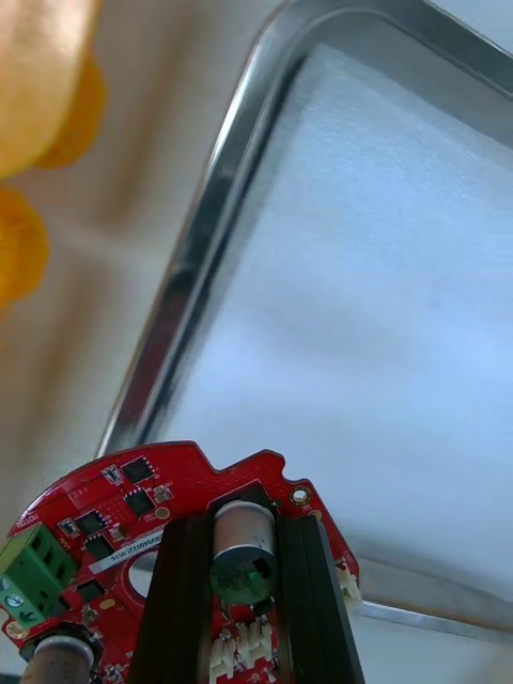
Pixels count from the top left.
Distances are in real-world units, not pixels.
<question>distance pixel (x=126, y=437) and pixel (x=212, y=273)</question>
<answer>8.1 centimeters</answer>
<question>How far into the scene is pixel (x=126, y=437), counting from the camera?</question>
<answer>18.1 centimeters</answer>
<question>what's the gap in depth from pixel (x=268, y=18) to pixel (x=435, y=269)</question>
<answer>3.9 centimeters</answer>
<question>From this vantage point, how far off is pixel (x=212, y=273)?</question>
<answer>18.5 centimeters</answer>
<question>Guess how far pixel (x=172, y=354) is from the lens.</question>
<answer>17.5 centimeters</answer>
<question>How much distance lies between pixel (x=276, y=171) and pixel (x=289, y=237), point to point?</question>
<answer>2.8 centimeters</answer>
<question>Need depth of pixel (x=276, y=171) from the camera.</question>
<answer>17.5 centimeters</answer>
